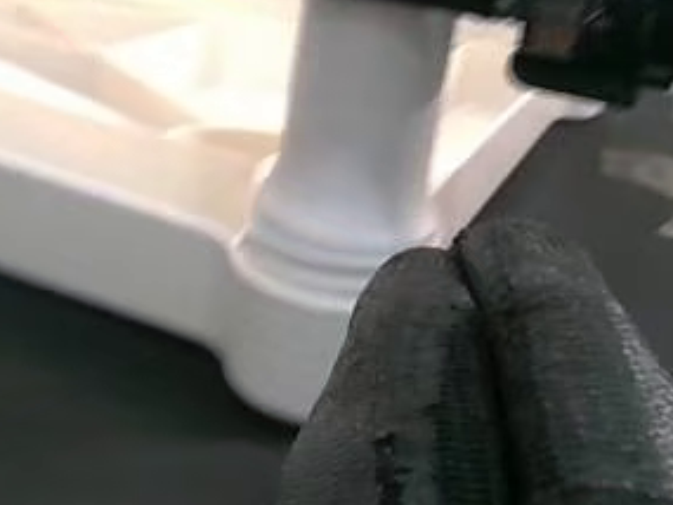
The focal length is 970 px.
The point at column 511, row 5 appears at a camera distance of 21 centimetres.
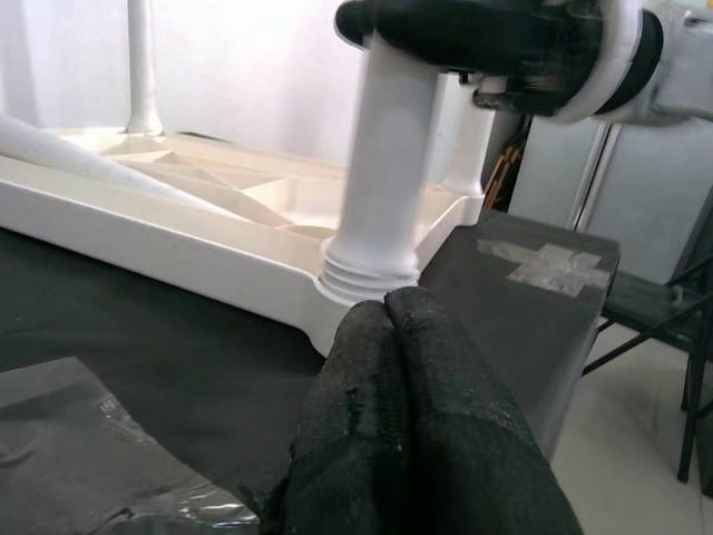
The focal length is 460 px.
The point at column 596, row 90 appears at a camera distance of 22 centimetres.
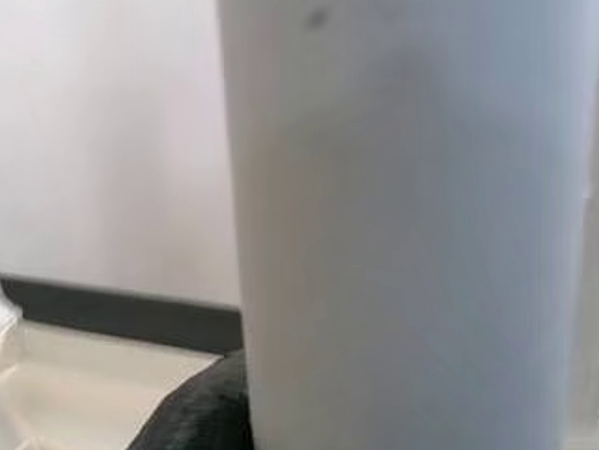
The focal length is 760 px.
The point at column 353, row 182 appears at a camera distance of 6 centimetres.
